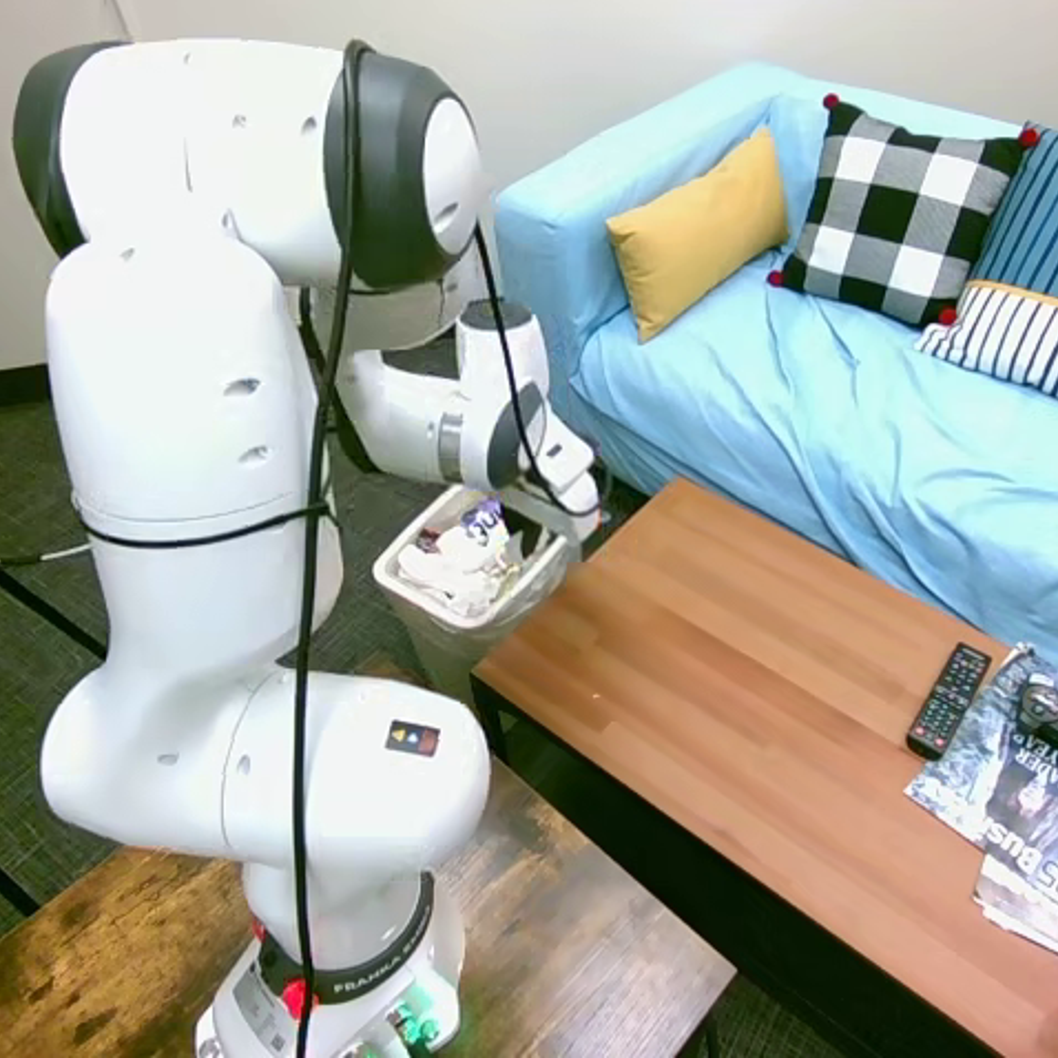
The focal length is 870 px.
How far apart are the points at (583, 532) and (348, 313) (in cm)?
38.7
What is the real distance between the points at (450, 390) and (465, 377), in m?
0.063
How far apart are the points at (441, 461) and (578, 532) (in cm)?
20.5
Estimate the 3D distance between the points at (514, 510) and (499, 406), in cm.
25.1
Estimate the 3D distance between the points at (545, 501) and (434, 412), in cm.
20.3
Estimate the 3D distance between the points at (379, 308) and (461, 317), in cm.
5.7
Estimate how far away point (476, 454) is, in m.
0.778
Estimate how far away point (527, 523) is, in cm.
101.0
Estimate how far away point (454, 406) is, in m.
0.778
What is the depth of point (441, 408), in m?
0.778
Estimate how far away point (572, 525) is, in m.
0.934
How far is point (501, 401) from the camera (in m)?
0.777
